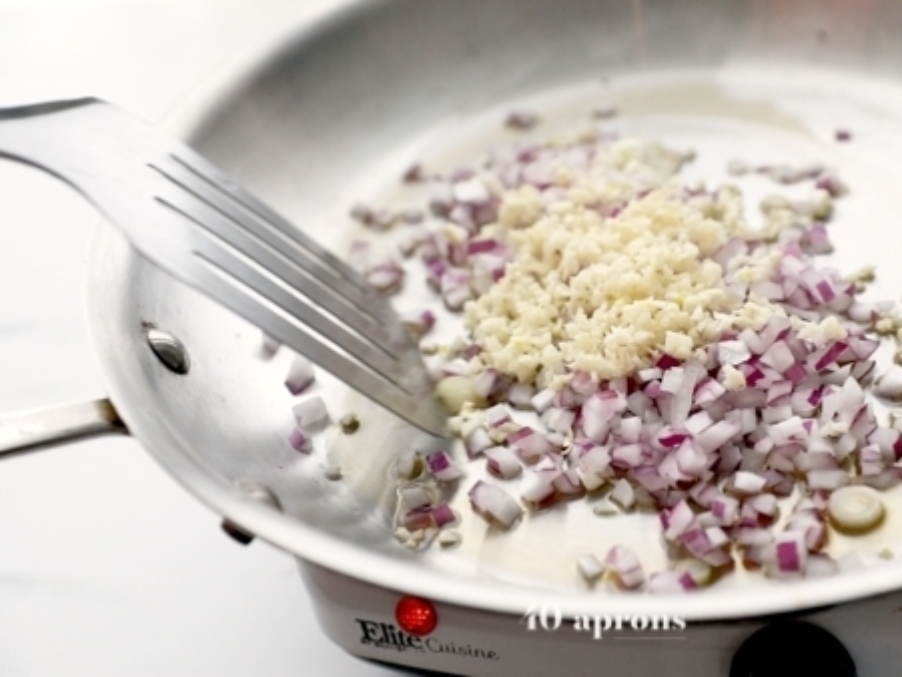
Tell me the actual length of the minced garlic located at (610, 273).
It's 0.070 m long.
